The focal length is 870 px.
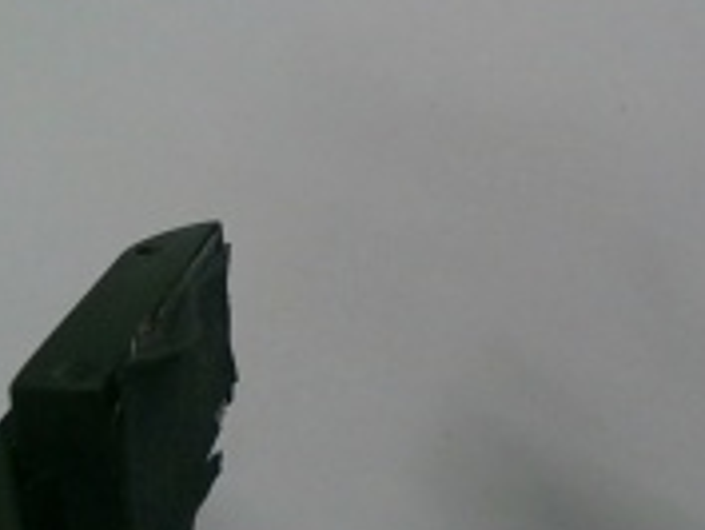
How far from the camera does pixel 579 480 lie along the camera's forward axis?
5.39 inches

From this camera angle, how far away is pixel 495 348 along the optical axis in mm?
151

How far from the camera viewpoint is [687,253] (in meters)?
0.158

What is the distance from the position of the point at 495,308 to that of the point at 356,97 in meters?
0.059

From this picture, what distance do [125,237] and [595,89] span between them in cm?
10.2

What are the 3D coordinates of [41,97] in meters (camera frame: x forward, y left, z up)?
(0.193, 0.067, 0.037)

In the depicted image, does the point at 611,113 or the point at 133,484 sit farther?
the point at 611,113

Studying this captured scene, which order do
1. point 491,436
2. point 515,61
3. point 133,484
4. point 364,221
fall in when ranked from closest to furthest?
1. point 133,484
2. point 491,436
3. point 364,221
4. point 515,61

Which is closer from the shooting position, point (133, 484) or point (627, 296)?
point (133, 484)

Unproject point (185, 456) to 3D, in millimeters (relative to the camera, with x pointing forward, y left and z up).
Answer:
(85, 16, -18)

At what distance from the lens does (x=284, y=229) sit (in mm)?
168

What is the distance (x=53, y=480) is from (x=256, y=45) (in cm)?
14.2

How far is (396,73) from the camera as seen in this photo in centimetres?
18.8

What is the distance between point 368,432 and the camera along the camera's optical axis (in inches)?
5.68

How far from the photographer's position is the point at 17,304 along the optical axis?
164mm

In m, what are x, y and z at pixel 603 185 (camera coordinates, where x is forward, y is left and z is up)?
(0.168, -0.050, 0.016)

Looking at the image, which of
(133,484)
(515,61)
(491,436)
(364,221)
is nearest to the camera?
(133,484)

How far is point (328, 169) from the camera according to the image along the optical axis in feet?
0.575

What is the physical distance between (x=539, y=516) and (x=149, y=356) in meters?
0.081

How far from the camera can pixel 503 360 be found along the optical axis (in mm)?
149

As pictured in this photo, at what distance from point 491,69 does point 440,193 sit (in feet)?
0.118

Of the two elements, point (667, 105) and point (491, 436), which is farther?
point (667, 105)

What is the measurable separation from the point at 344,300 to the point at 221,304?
0.062m
